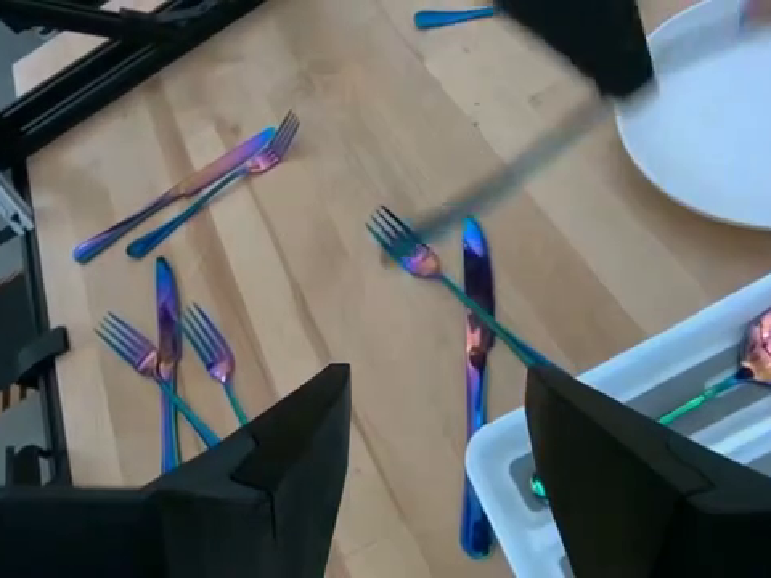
Getting the fingertips onto the fork seen at (270,154) requires moving 125 mm to the left, 7 mm up and 397 mm forward.
Getting the fingertips onto the knife seen at (477,538) requires moving 39 mm to the right, 190 mm down and 142 mm forward.
Getting the fingertips onto the round white plate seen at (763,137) requires moving 238 mm to the right, 33 mm up and 266 mm forward.
